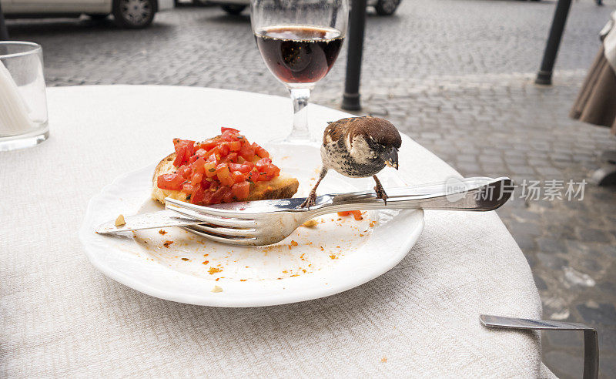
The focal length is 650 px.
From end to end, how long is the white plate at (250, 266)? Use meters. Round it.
It's about 0.19 m long.
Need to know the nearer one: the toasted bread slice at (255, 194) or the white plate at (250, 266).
The white plate is nearer the lens.
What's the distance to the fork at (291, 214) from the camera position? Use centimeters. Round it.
Depth: 38 cm.
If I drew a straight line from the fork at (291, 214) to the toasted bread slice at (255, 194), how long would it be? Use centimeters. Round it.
Around 5 cm, point to point.
